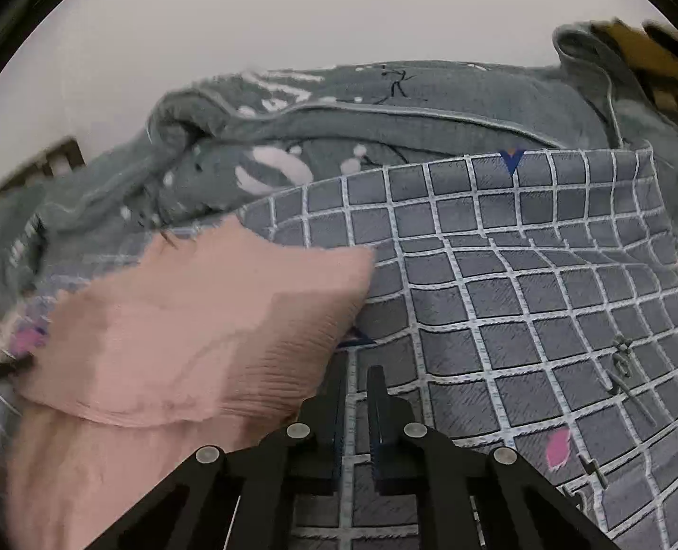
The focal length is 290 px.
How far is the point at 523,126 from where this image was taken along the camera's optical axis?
0.792 ft

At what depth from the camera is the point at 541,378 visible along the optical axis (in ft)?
0.44

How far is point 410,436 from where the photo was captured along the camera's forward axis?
68 mm

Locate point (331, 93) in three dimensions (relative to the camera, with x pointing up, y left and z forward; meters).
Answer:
(0.241, 0.012, 0.333)

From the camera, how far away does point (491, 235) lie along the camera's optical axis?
9.47 inches

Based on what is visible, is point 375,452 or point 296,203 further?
point 296,203

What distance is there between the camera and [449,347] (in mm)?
163

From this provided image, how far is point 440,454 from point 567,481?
9.9cm

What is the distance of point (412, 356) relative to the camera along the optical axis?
0.16 metres

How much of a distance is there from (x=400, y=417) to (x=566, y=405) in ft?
0.39

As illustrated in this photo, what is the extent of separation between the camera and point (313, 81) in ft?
1.26

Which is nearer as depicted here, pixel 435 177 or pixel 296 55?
pixel 435 177

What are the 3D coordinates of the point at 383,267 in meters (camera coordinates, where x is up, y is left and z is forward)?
(0.007, -0.036, 0.238)

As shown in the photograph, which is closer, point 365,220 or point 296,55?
point 365,220

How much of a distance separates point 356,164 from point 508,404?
0.28 m

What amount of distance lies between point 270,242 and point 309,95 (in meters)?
0.24

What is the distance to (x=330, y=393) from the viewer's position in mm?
93
